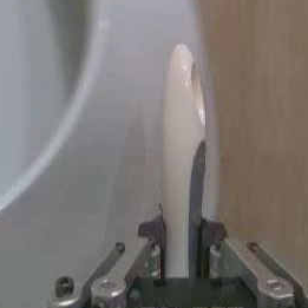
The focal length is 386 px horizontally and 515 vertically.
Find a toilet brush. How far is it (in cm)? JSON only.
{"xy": [182, 162], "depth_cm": 19.0}
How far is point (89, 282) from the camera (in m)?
0.132
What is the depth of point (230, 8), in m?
0.591
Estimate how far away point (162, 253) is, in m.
0.179
